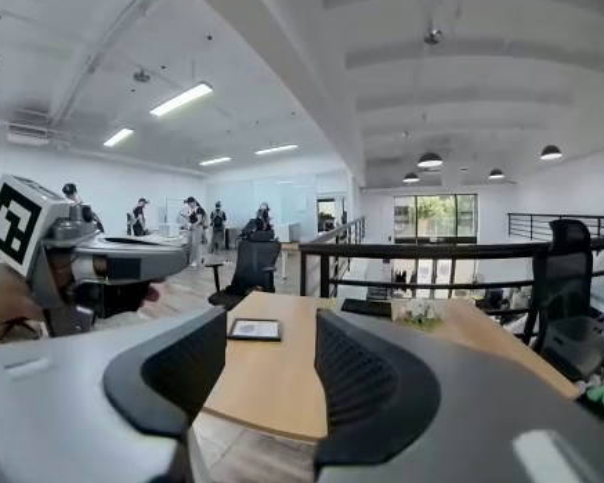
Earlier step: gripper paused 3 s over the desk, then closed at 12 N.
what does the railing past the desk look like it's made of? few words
Dark-painted metal
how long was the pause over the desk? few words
3 s
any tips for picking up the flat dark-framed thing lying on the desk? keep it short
Grip opposite edges, lift gently, keep level
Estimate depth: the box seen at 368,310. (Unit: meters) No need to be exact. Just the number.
0.9
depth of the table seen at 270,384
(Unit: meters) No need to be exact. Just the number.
0.5
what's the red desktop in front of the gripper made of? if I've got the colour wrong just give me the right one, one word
Tan
